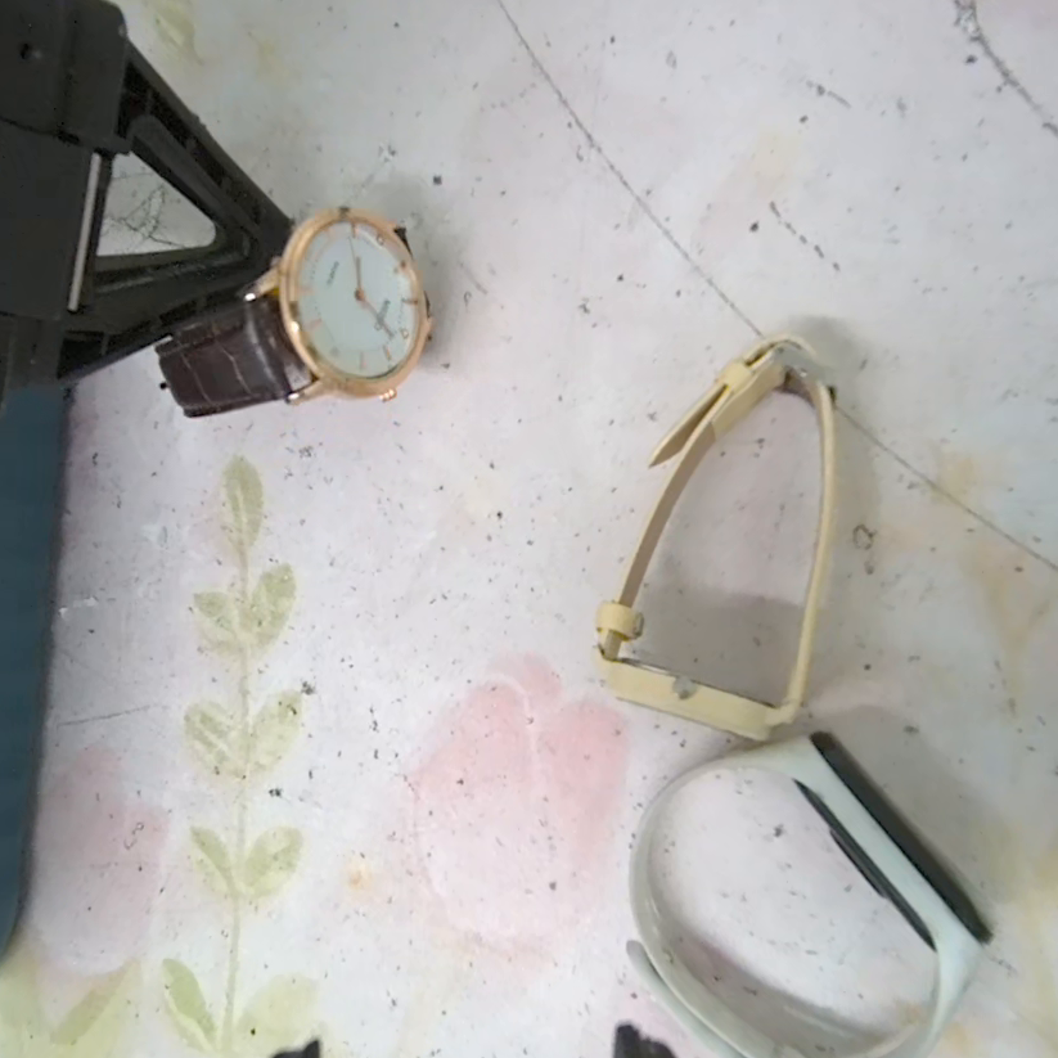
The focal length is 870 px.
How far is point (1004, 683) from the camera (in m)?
0.173
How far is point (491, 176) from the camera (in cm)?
22.2
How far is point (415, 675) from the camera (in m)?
0.225
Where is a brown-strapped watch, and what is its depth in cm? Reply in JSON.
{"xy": [328, 327], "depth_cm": 20.2}
